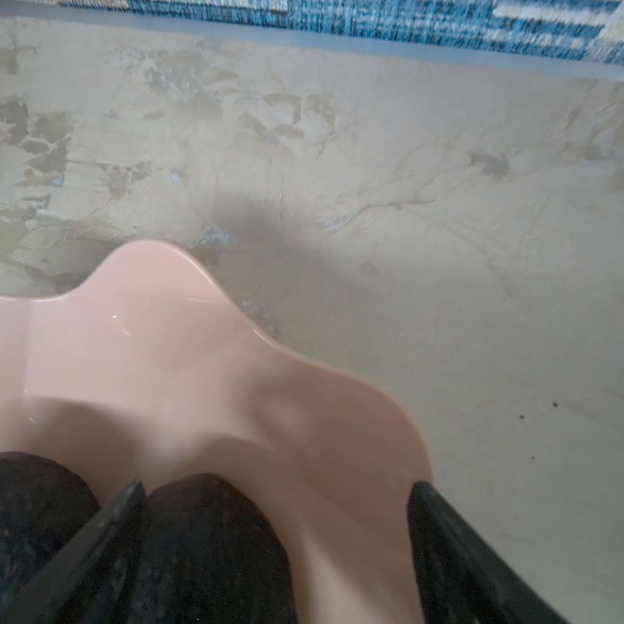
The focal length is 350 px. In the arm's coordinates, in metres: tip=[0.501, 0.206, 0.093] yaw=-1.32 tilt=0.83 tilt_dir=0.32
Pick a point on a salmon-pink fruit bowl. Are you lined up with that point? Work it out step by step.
Salmon-pink fruit bowl: at (125, 378)
Going straight down, the gripper lands at: (282, 490)
Error right in the image ≈ -0.068 m
Error up in the image ≈ 0.042 m
Image right, in the arm's axes = (cos(yaw), sin(yaw)) = (cos(-1.32), sin(-1.32)) = (0.248, -0.969)
Image up, in the arm's axes = (-sin(yaw), cos(yaw)) = (0.969, 0.248)
Move = error right × image right + error up × image up = -0.068 × (0.248, -0.969) + 0.042 × (0.969, 0.248) = (0.024, 0.076) m
Target = tip + move = (0.501, 0.206) + (0.024, 0.076) = (0.525, 0.282) m
Distance to move = √(0.024² + 0.076²) = 0.080 m
Lined up (within 0.02 m)? 0.080 ≥ 0.02, so no
